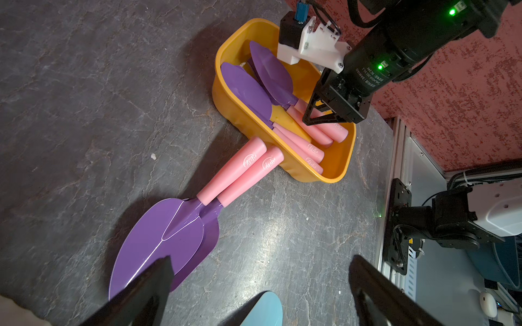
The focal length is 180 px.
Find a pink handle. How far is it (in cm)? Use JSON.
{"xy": [247, 155], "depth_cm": 22.7}
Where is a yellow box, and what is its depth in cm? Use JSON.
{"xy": [260, 31], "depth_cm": 28.8}
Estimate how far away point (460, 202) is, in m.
0.322
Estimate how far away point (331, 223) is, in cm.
33.4
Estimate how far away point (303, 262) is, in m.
0.287
